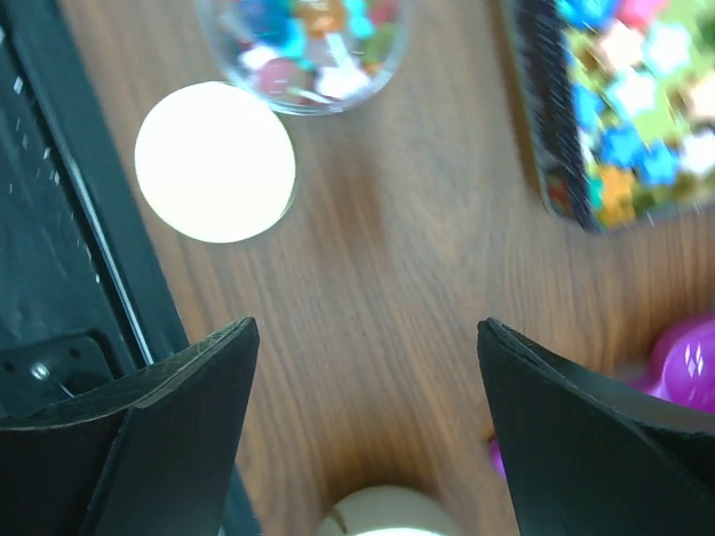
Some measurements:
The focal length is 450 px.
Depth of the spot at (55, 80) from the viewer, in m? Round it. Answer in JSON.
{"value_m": 0.24}

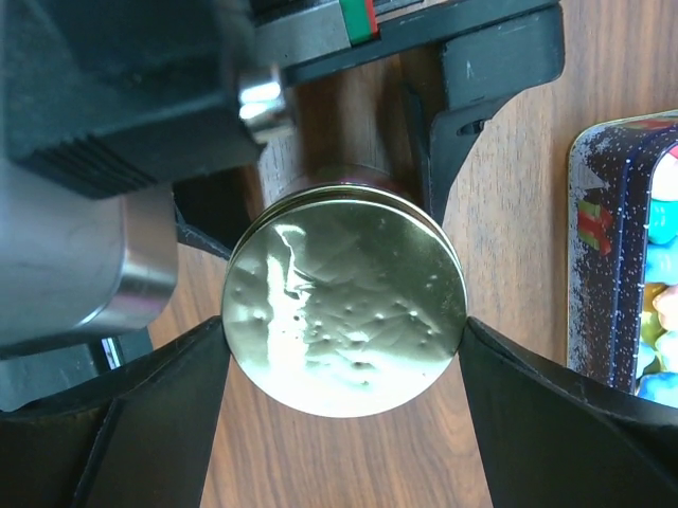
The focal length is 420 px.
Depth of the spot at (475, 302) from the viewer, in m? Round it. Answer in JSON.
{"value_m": 0.21}

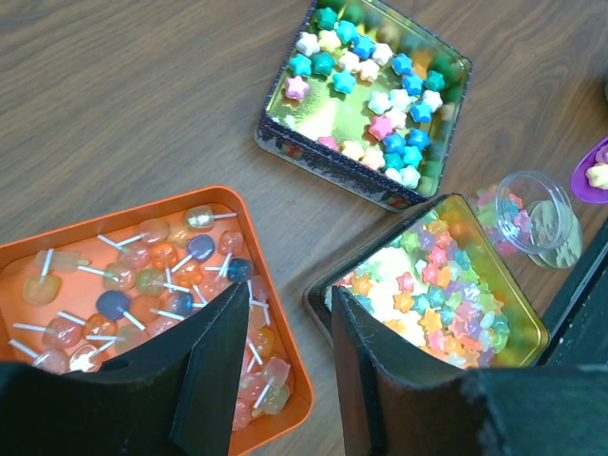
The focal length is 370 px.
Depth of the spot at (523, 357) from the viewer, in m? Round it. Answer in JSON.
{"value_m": 0.36}

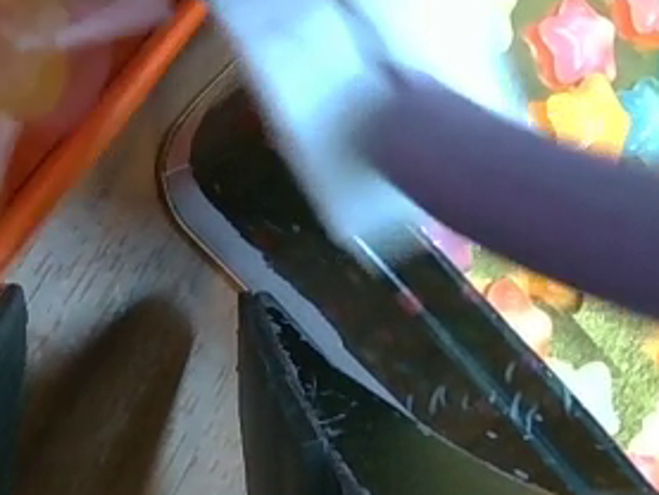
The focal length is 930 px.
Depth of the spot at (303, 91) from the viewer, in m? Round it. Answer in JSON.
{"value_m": 0.06}

